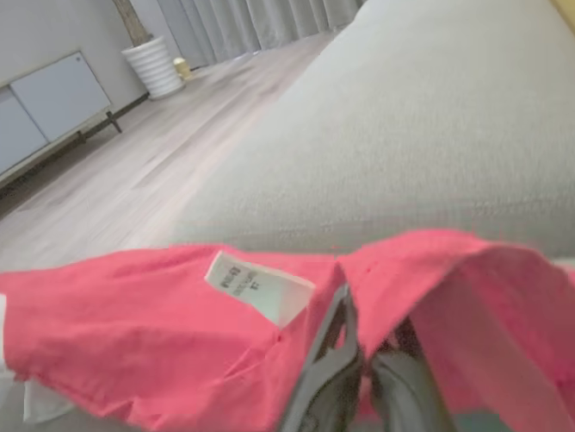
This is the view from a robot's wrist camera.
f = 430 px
Depth check: which is nearer the camera, the spot at pixel (56,90) or the garment seen at (156,347)?
The garment seen at (156,347)
Along the viewing direction, how far away is the spot at pixel (86,169)? A rough figure will do.
8 feet
In this photo, does the spot at pixel (157,264) lie less than 0.3 feet from the point the shot was taken from? Answer yes or no.
No
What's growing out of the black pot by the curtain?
The pot is white, not black, and a plant trunk comes out of it.
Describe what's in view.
A gripper is at a pinkish-red piece of fabric beside a grey upholstered surface, with a wood-look floor, a low cabinet, a potted plant and grey curtains behind.
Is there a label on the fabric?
Yes, there's a white label with printing on it.
